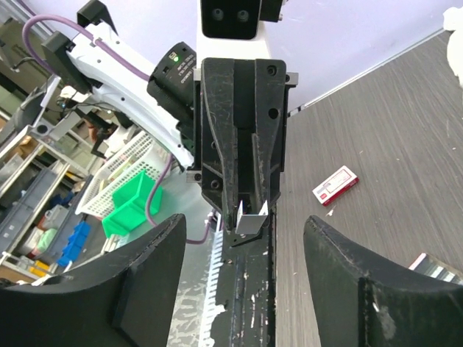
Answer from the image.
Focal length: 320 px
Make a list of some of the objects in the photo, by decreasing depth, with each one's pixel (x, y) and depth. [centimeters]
1. gray storage bin: [45, 179], 389.8 cm
2. gray storage bin: [53, 254], 332.7 cm
3. blue plastic bin: [73, 248], 331.8 cm
4. white plastic basket: [149, 156], 88.2 cm
5. green plastic bin: [129, 200], 82.4 cm
6. red and white box: [344, 179], 50.0 cm

